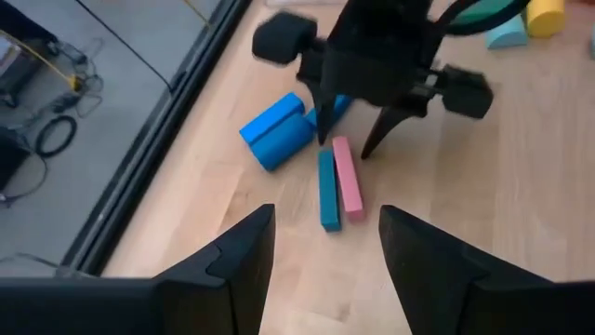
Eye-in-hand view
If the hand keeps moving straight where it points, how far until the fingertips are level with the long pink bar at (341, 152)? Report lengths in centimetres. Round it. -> 17cm from the fingertips.
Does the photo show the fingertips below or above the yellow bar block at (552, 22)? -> The fingertips appear below the yellow bar block at (552, 22) in the photo.
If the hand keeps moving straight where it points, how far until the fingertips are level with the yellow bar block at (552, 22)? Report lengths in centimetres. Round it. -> 22cm from the fingertips.
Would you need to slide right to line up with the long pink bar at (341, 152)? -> yes
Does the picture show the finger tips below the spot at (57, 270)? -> No.
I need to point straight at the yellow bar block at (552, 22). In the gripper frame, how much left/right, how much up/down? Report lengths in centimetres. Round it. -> Shift 23cm to the right and 9cm up.
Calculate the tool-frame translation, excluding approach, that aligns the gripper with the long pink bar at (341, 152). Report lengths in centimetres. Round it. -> Go 3cm to the right and 2cm down.
